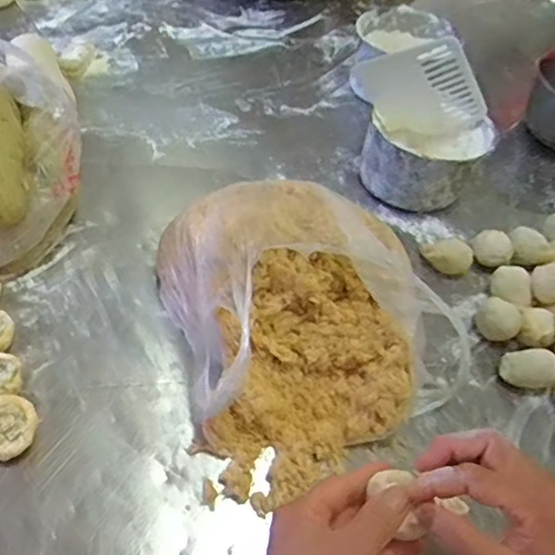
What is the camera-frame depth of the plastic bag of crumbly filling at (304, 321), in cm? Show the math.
Opposite edges: (220, 188), (379, 441)
Actual size across the view ≈ 28.2 cm
Size in pixels = √((379 − 220)² + (441 − 188)²) = 299 px
Focal length ≈ 570 px
Distance = focal length × actual size ÷ size in pixels = 570 × 28.2 ÷ 299 = 53.8 cm
